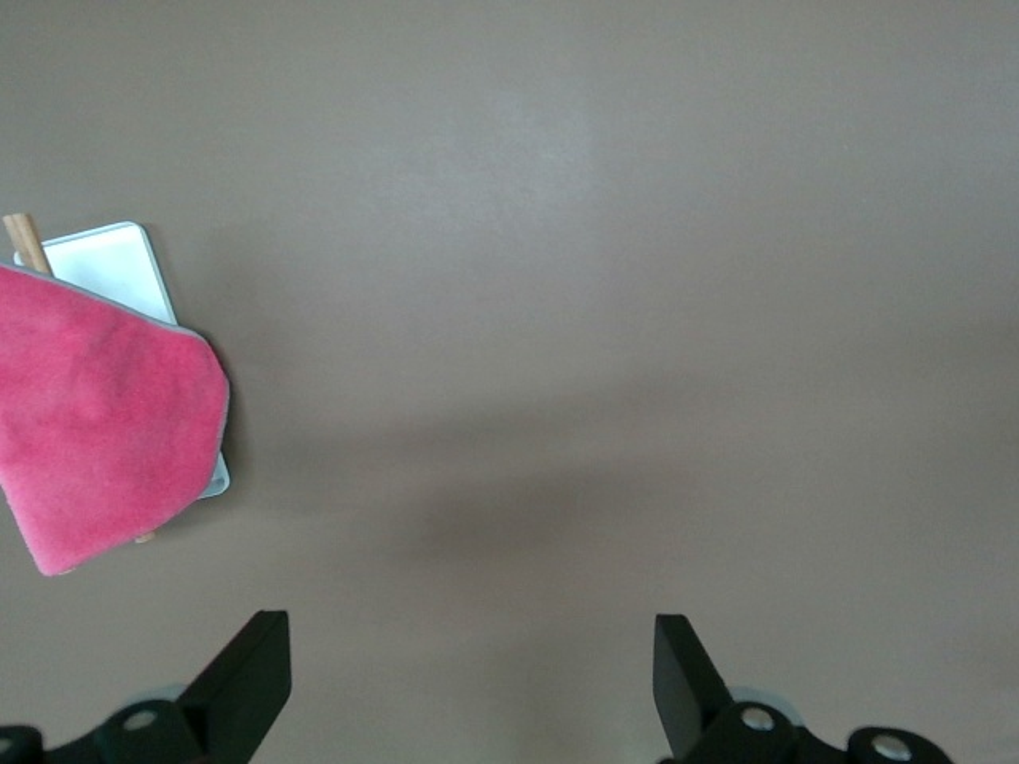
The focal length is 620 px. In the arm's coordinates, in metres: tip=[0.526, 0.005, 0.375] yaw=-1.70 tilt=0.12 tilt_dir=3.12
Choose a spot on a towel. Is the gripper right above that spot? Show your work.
Towel: at (104, 424)
Going straight down, the gripper lands at: (496, 370)
Gap right in the picture ≈ -0.285 m
Gap up in the picture ≈ -0.017 m
Picture right, in the arm's axes = (cos(yaw), sin(yaw)) = (cos(-1.70), sin(-1.70)) = (-0.129, -0.992)
Picture up, in the arm's axes = (-sin(yaw), cos(yaw)) = (0.992, -0.129)
Move = gap right × picture right + gap up × picture up = -0.285 × (-0.129, -0.992) + (-0.017) × (0.992, -0.129) = (0.020, 0.285) m
New position = tip + move = (0.526, 0.005) + (0.020, 0.285) = (0.546, 0.290) m
Length of the move = √(0.020² + 0.285²) = 0.286 m
Lined up (within 0.02 m)? 0.286 ≥ 0.02, so no
